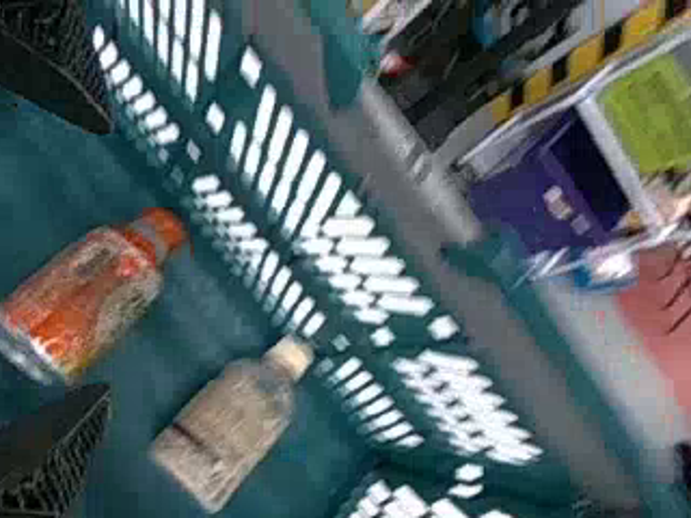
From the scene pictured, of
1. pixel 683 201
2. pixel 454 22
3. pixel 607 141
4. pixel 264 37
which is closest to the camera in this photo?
pixel 264 37

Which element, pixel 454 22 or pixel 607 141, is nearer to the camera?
pixel 454 22

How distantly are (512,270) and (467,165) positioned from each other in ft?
5.66

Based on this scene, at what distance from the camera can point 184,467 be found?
0.27 meters

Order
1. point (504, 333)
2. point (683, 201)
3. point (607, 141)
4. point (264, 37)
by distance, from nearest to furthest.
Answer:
point (264, 37) → point (504, 333) → point (607, 141) → point (683, 201)

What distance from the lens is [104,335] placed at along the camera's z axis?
259 mm

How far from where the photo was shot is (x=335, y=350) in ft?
1.16

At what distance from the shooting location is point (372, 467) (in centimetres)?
41.5

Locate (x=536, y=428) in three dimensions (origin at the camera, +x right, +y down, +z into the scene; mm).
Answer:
(99, 89, 253)

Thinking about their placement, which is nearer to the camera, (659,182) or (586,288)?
(659,182)

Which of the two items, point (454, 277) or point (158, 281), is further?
point (158, 281)

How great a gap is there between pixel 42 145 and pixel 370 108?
27.7cm

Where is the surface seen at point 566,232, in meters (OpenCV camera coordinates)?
(0.691, -0.086, 1.535)

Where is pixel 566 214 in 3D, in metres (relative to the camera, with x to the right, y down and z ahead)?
(0.682, -0.138, 1.514)

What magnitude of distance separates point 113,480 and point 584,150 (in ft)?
5.48

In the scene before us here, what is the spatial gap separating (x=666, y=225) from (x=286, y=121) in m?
1.70

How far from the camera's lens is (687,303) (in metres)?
2.46

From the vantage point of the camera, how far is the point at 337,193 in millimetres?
240

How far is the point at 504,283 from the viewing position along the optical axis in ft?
0.69

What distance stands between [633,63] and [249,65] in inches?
58.98

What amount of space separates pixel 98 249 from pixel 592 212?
164.0 centimetres

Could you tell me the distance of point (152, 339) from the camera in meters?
0.35

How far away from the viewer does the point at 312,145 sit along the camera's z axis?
0.23 meters
